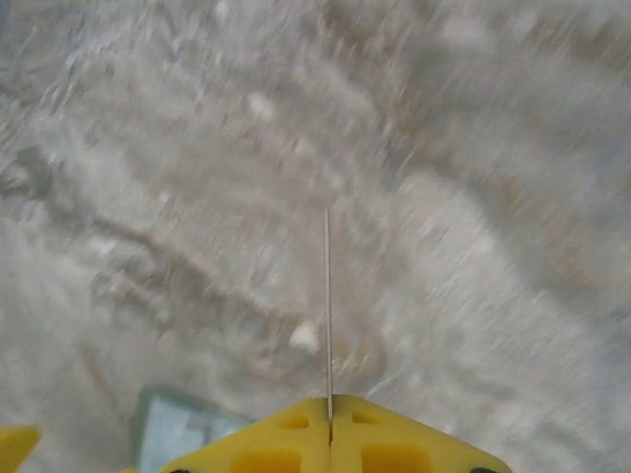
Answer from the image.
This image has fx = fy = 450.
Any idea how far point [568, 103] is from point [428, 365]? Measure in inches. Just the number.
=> 6.6
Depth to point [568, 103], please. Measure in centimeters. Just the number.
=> 24.8
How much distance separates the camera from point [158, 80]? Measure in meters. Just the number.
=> 0.416
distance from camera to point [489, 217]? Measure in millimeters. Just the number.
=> 257
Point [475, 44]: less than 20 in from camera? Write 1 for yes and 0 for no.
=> 1
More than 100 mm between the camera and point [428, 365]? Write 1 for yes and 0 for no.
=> 1
